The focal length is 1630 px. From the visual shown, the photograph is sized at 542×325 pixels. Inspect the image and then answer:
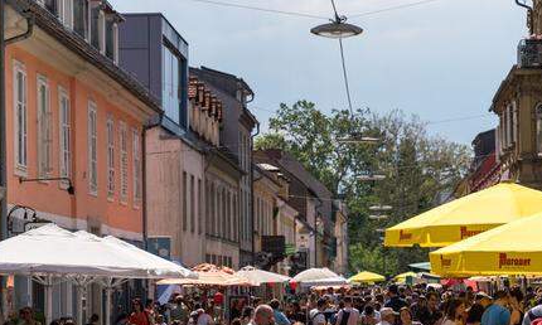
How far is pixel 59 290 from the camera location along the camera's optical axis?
3438cm

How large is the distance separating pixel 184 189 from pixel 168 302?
40.3 ft

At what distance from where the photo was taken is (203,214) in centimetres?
6130

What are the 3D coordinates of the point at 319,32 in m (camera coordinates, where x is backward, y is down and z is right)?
(-27.09, -2.16, 0.80)

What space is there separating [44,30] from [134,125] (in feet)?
46.1

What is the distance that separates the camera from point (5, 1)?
2950cm

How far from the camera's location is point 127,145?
43608 millimetres

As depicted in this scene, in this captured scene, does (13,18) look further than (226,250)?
No

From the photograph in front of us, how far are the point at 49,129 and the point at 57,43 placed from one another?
1918 millimetres

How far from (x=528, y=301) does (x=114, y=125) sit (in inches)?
474

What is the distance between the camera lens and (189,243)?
2250 inches

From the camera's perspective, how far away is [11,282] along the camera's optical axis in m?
29.4

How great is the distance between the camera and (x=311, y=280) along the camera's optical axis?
54.5 m

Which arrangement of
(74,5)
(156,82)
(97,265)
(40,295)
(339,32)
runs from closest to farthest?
(97,265) < (339,32) < (40,295) < (74,5) < (156,82)

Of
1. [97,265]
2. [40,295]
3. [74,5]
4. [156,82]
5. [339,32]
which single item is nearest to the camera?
[97,265]

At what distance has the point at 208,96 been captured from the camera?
66.7 metres

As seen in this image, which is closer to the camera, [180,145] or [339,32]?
[339,32]

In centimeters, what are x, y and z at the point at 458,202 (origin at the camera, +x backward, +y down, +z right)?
(-2488, 61, 285)

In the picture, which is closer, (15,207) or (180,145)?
(15,207)

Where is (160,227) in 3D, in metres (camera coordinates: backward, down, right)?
(-54.09, 2.16, -3.66)

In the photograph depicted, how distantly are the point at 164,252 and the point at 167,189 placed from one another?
9520 mm

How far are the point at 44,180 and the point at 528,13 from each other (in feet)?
118

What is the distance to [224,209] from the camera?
6908 cm
